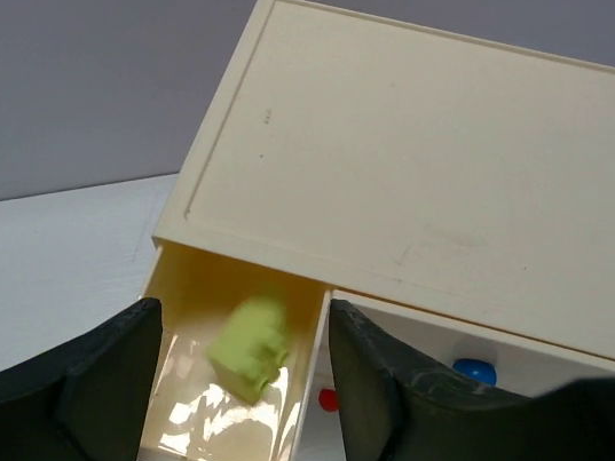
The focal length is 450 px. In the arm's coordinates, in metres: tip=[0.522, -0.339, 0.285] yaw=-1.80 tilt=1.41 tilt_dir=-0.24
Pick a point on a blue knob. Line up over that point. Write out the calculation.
Blue knob: at (486, 371)
Going straight down, the gripper lands at: (240, 338)
Gap right in the picture ≈ 0.112 m
Gap up in the picture ≈ -0.003 m
Picture right, in the arm's axes = (cos(yaw), sin(yaw)) = (cos(-1.80), sin(-1.80)) = (-0.227, -0.974)
Picture up, in the arm's axes = (-sin(yaw), cos(yaw)) = (0.974, -0.227)
Move = gap right × picture right + gap up × picture up = 0.112 × (-0.227, -0.974) + (-0.003) × (0.974, -0.227) = (-0.028, -0.108) m
New position = tip + move = (0.522, -0.339) + (-0.028, -0.108) = (0.494, -0.447) m
Length of the move = √((-0.028)² + (-0.108)²) = 0.112 m
Already lined up (within 0.02 m)? 0.112 ≥ 0.02, so no
